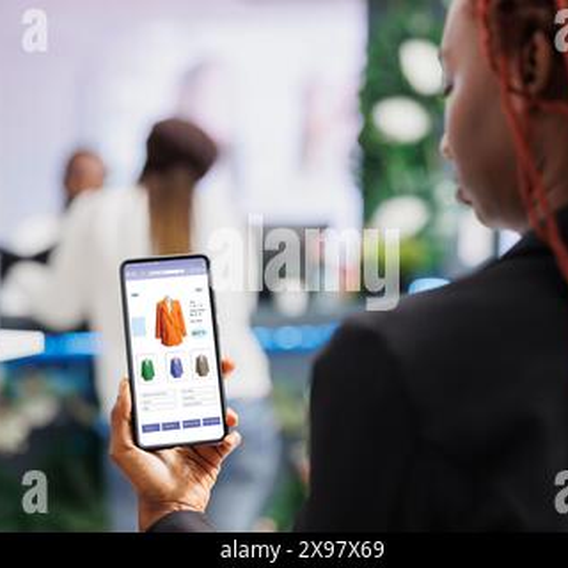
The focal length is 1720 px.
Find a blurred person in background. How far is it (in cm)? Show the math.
Pixel: (98, 300)
Opposite edges: (151, 130), (229, 528)
Apparent size = √((229 − 151)² + (528 − 130)²) = 406 px
Actual size ≈ 110.0 cm
Depth = focal length × actual size / apparent size = 1720 × 110.0 / 406 = 466.0 cm
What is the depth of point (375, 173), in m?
5.804
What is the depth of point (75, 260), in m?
4.710
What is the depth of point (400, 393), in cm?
172.4
